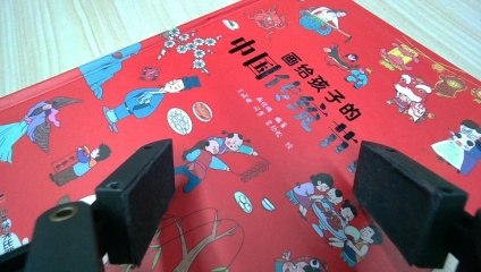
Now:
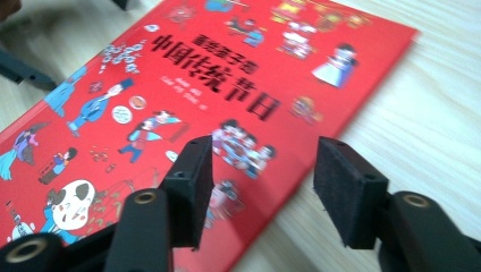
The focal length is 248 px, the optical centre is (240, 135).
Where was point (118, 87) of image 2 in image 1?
[179, 84]
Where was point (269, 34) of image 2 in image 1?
[375, 79]
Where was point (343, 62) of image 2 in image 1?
[466, 142]
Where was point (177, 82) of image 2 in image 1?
[257, 101]
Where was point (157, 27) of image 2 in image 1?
[237, 26]
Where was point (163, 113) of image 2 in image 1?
[235, 137]
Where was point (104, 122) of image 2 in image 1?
[154, 124]
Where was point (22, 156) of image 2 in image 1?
[33, 135]
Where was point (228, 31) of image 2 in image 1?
[326, 59]
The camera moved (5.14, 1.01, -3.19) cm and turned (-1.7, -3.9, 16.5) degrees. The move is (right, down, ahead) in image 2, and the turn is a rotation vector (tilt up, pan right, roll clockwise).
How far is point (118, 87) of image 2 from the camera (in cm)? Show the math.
Same point in image 1: (179, 84)
Lens distortion: small
With the camera's turn undone = (179, 84) rotated by (1.7, 3.9, -16.5) degrees = (183, 94)
Shift in x = 183 - 118 = 65 px
Pixels from centre = 183 - 240 = -57 px
Depth = (focal length × move right - pixels from centre × move ahead) / shift = (248 × 5.14 - (-57) × (-3.19)) / 65 = (1274.72 - 181.83) / 65 = 1092.89 / 65 = 16.8 cm
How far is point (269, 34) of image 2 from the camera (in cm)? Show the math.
Same point in image 1: (375, 79)
Lens distortion: small
With the camera's turn undone = (375, 79) rotated by (1.7, 3.9, -16.5) degrees = (375, 29)
Shift in x = 375 - 269 = 106 px
Pixels from centre = 375 - 240 = 135 px
Depth = (focal length × move right - pixels from centre × move ahead) / shift = (248 × 5.14 - 135 × (-3.19)) / 106 = (1274.72 - (-430.65)) / 106 = 1705.37 / 106 = 16.1 cm
